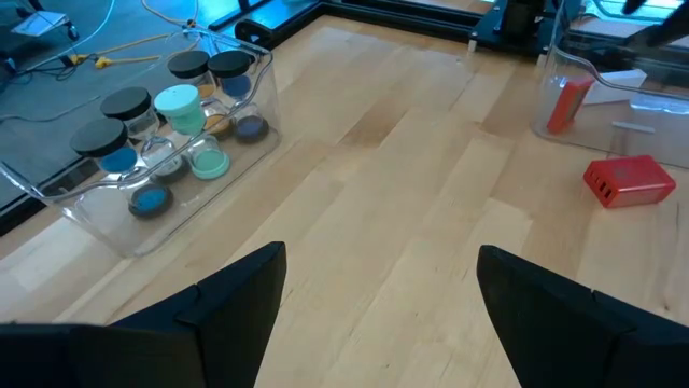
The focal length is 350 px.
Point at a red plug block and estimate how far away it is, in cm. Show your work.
Location: (628, 181)
Edge pixels: (627, 158), (632, 205)
Span in pixels = √((632 - 627)² + (205 - 158)²) = 47 px
Actual span ≈ 4.9 cm
Depth = focal length · actual span / span in pixels = 350 · 4.9 / 47 = 36.5 cm
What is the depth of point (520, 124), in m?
0.437
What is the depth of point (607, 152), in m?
0.395
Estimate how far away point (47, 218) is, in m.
0.390
